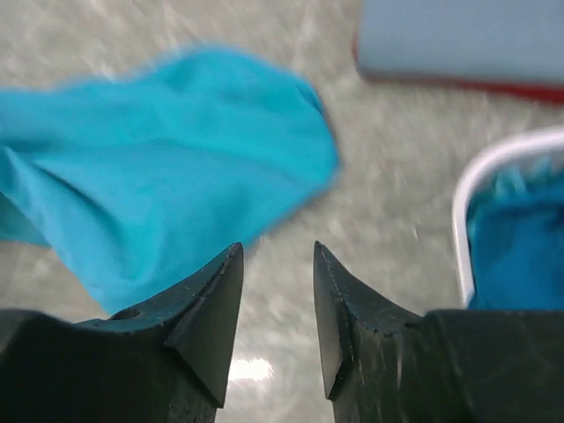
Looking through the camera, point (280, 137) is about 418 mm away.
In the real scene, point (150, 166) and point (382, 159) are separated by 285 mm, point to point.
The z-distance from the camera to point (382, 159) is 398 mm.
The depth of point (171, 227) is 409 mm.
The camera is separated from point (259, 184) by 410 mm.
